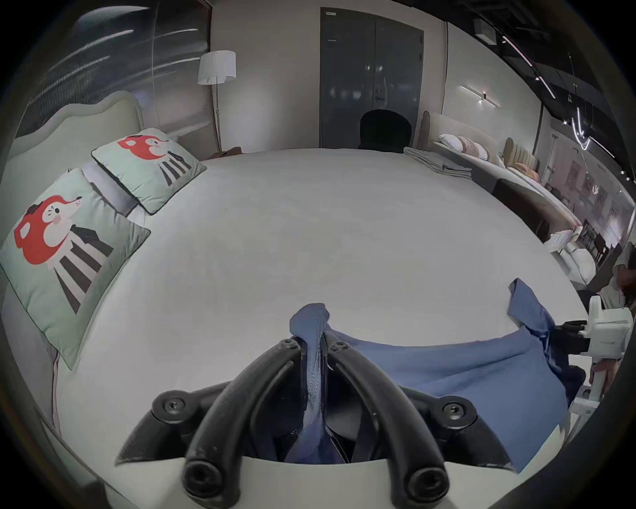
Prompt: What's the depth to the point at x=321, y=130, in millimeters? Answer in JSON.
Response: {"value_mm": 2163}

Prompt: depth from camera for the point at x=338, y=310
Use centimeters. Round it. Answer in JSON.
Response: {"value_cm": 25}

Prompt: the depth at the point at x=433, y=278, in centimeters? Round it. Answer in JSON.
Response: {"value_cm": 28}

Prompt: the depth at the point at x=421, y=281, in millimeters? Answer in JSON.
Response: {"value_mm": 279}

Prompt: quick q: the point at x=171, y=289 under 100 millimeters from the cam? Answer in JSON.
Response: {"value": false}

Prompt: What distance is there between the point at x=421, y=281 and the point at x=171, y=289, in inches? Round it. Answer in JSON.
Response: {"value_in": 17}

